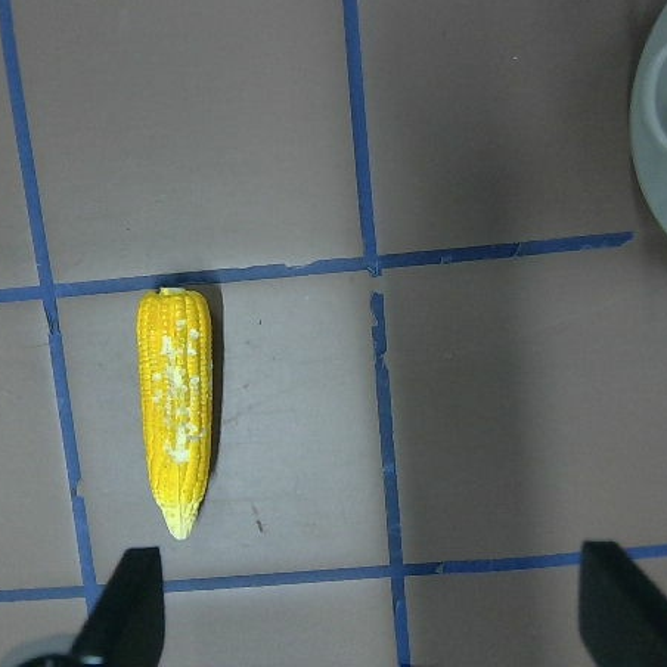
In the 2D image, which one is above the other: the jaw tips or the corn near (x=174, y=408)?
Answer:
The corn near (x=174, y=408) appears above the jaw tips in the 2D image.
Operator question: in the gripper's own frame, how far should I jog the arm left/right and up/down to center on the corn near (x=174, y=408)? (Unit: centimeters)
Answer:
The sideways and vertical offset from the gripper's axis to the corn near (x=174, y=408) is 10.8 cm to the left and 3.9 cm down.
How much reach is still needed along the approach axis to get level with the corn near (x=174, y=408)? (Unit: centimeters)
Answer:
That'd be 29.9 cm.
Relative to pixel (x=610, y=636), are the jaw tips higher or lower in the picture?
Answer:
The jaw tips are higher in the picture.
